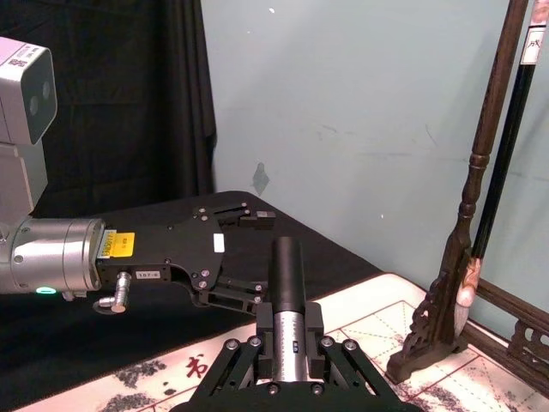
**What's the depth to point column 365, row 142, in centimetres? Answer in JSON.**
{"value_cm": 49.3}

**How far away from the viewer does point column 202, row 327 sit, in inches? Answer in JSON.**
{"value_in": 14.8}

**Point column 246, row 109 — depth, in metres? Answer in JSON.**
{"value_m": 0.760}

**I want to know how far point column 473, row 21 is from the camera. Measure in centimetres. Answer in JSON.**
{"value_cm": 34.3}

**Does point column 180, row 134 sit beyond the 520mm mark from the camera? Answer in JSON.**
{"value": true}

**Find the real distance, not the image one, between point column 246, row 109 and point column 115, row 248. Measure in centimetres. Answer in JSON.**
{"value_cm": 55.7}

